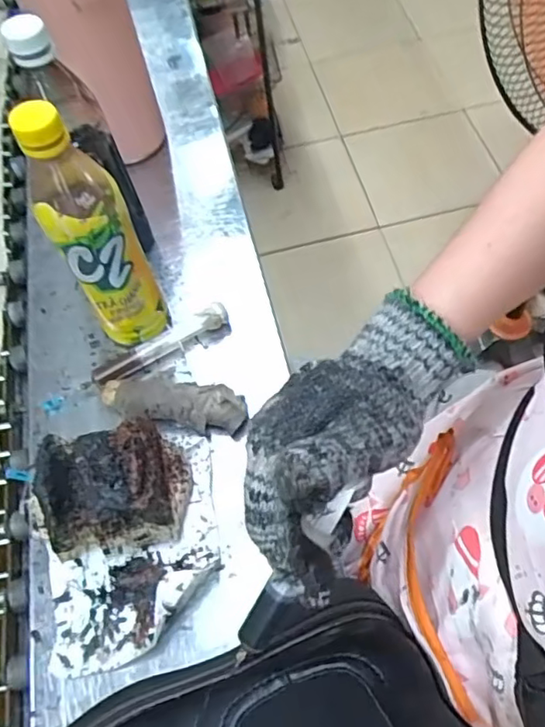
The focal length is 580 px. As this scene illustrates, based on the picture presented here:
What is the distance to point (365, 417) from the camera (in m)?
0.258

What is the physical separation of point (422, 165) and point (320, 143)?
0.311 m

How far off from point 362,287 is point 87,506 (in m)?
1.274

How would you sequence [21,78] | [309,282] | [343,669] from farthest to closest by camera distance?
[309,282] > [21,78] > [343,669]

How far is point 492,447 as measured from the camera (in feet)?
1.074

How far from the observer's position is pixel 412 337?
0.947ft

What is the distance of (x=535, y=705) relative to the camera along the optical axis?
0.248m

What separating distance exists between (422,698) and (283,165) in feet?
5.069

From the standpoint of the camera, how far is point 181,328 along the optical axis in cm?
52.4

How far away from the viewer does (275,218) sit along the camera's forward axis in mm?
1648

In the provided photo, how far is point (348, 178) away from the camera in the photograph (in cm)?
176.2

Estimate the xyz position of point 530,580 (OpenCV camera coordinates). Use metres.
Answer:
(0.118, 0.099, 0.251)

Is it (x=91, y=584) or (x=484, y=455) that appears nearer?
(x=484, y=455)

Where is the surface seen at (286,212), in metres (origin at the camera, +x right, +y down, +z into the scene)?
(0.043, -0.425, 1.667)

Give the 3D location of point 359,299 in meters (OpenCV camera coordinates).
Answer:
(0.238, -0.174, 1.569)

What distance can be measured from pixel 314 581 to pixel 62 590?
244 millimetres

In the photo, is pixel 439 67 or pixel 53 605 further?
pixel 439 67

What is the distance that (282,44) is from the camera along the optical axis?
1943mm

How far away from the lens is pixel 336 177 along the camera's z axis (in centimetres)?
175.6

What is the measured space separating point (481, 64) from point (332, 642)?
5.979ft

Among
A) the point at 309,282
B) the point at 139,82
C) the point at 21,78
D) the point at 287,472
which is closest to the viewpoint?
the point at 287,472

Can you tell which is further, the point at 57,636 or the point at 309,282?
the point at 309,282

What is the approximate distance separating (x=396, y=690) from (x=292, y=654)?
0.061 m
